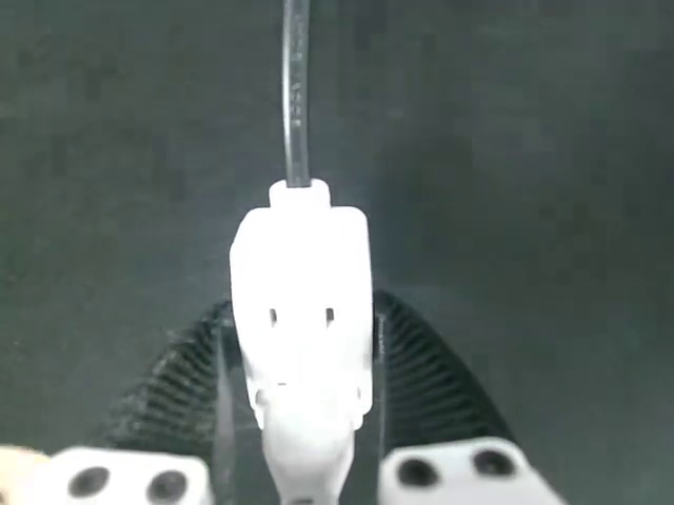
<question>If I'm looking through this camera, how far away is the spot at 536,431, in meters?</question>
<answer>The camera is 0.198 meters from the spot at 536,431.</answer>
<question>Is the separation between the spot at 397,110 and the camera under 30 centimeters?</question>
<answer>Yes</answer>
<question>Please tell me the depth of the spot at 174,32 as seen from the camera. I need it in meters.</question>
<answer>0.132 meters from the camera.</answer>
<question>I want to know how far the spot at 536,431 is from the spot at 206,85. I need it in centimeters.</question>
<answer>Best guess: 18.2 centimeters.</answer>
